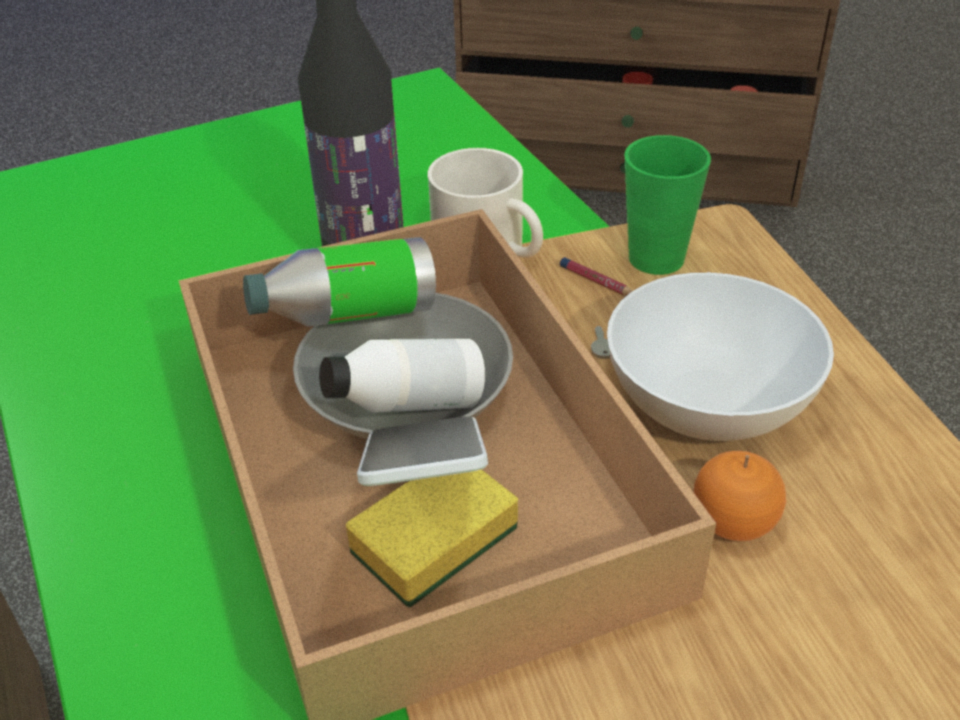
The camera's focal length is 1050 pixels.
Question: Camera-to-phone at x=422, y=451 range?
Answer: 62.6 centimetres

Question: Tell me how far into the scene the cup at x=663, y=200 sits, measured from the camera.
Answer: 89.0 centimetres

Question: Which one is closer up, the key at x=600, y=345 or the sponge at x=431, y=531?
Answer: The sponge

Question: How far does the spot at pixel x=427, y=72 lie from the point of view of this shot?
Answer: 127.6 centimetres

